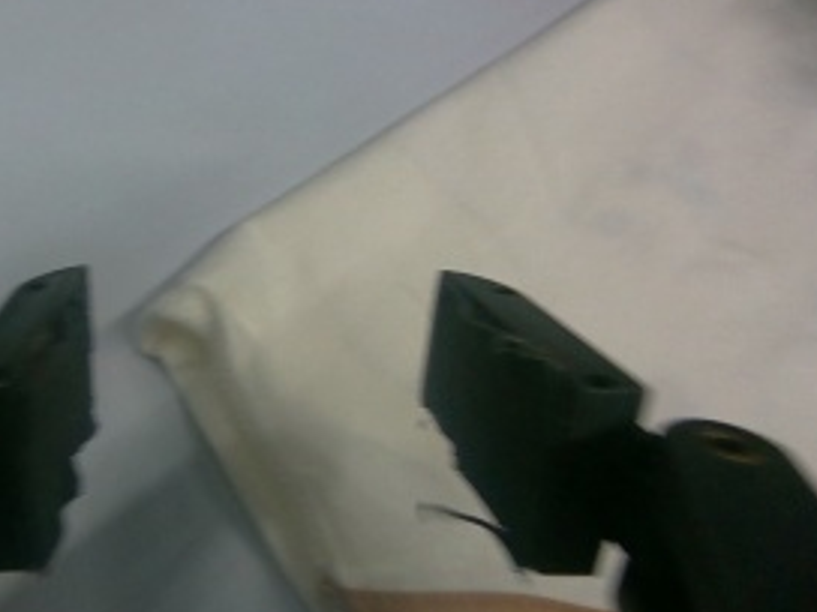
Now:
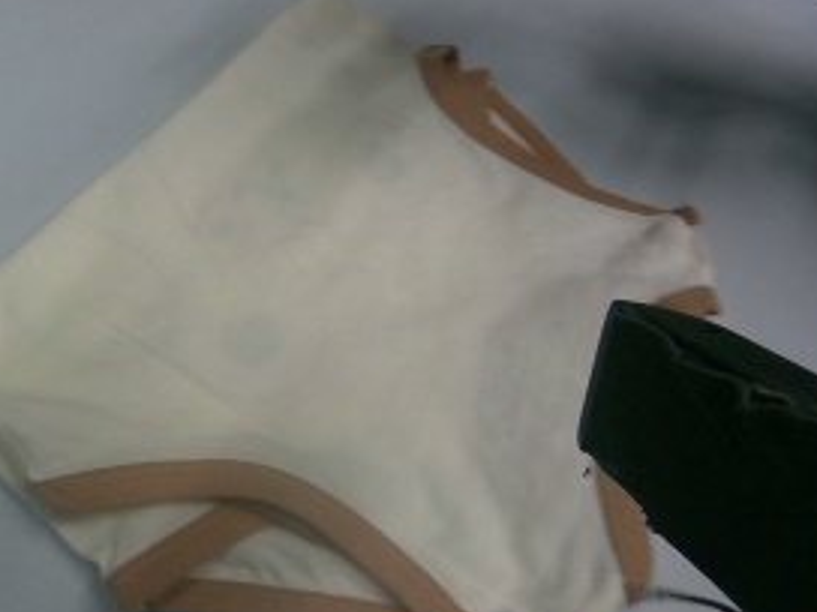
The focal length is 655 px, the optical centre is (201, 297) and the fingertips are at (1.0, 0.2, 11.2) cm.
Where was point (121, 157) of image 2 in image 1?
[472, 81]
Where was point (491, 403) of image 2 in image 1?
out of view
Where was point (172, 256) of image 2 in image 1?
[541, 247]
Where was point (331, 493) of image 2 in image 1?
out of view
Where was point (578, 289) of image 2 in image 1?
out of view
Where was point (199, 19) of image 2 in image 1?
out of view
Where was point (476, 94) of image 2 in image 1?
out of view
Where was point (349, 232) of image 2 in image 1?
[800, 276]
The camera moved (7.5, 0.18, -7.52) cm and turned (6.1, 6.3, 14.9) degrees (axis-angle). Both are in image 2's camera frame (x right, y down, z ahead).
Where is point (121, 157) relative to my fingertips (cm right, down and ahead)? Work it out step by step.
Same point in image 1: (472, 81)
Lens distortion: small
Corrected for the turn = (472, 81) rotated by (-6.1, -6.3, -14.9) degrees = (334, 112)
Parallax in x = 334 − 121 = 213 px
Pixels from centre = 334 − 201 = 133 px
Depth = (focal length × move right − pixels from centre × move ahead) ÷ parallax = (655 × 7.5 − 133 × (-7.52)) ÷ 213 = (4912.5 − (-1000.16)) ÷ 213 = 5912.66 ÷ 213 = 27.8 cm
Right of the camera = (x − centre x) × depth ÷ focal length = (121 − 201) × 27.8 ÷ 655 = -3.4 cm
Down from the camera = (y − centre y) × depth ÷ focal length = (157 − 297) × 27.8 ÷ 655 = -5.9 cm
From the fingertips = (right, down, depth) − fingertips = (-3.4, -5.9, 27.8) − (1.0, 0.2, 11.2) = (-4.4, -6.1, 16.6) cm
Between the fingers? no
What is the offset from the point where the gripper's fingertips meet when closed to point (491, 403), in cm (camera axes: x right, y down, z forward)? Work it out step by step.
Same point in image 1: out of view, so can't triangulate
Depth by eye ≈ 22.4 cm
Right of the camera = (x − centre x) × depth ÷ focal length = (491 − 201) × 22.4 ÷ 655 = 9.9 cm
Down from the camera = (y − centre y) × depth ÷ focal length = (403 − 297) × 22.4 ÷ 655 = 3.6 cm
From the fingertips = (right, down, depth) − fingertips = (9.9, 3.6, 22.4) − (1.0, 0.2, 11.2) = (8.9, 3.4, 11.2) cm
Between the fingers? no
